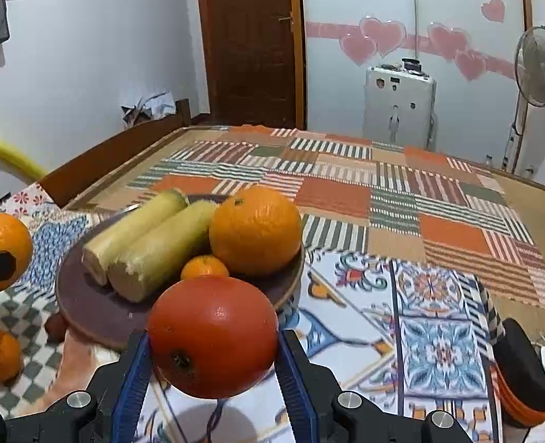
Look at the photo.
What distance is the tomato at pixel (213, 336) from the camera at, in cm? In this image, the depth of the tomato at pixel (213, 336) is roughly 9.7 cm.
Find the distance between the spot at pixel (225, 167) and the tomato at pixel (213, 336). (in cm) The tomato at pixel (213, 336) lies at a distance from the spot at pixel (225, 167) of about 88.2 cm.
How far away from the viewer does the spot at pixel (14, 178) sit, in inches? The spot at pixel (14, 178) is at a depth of 42.7 in.
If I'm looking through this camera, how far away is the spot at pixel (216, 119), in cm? The camera sees the spot at pixel (216, 119) at a depth of 286.4 cm.
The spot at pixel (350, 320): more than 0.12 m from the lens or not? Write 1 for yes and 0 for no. 1
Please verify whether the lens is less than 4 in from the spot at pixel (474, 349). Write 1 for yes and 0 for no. 0
